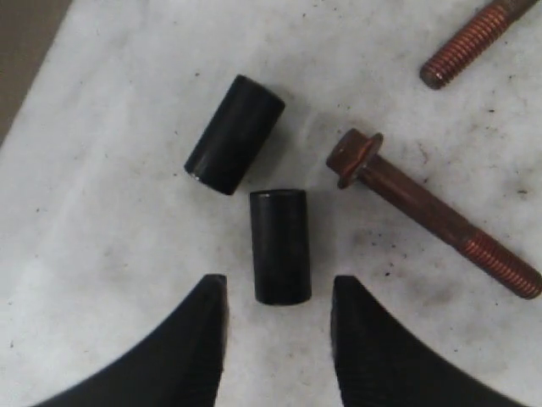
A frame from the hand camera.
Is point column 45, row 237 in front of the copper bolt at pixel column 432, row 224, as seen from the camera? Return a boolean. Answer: false
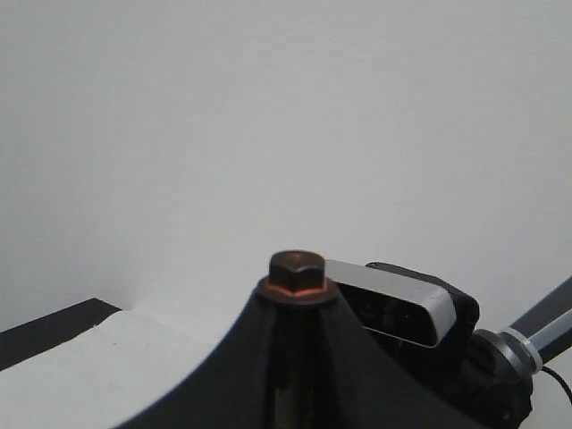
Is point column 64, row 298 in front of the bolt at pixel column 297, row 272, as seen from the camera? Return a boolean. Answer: false
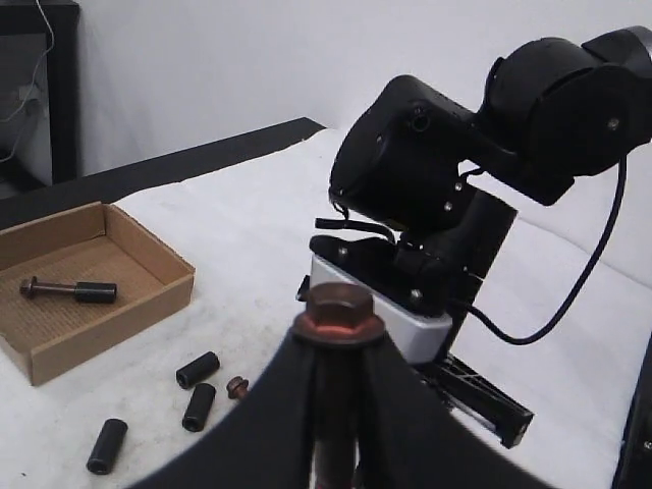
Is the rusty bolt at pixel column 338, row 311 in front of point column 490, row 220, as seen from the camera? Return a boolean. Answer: true
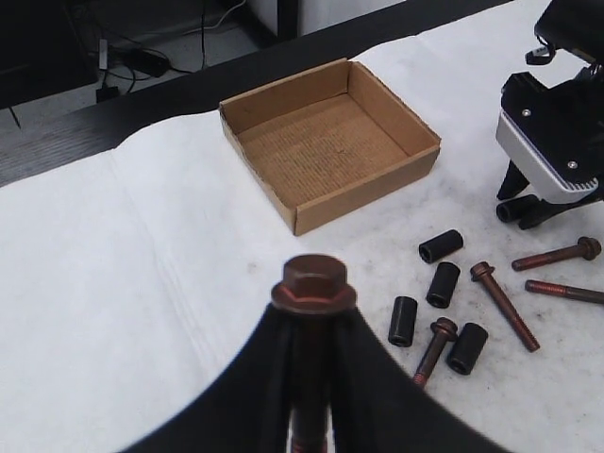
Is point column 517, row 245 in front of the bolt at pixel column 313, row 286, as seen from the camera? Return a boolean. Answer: false
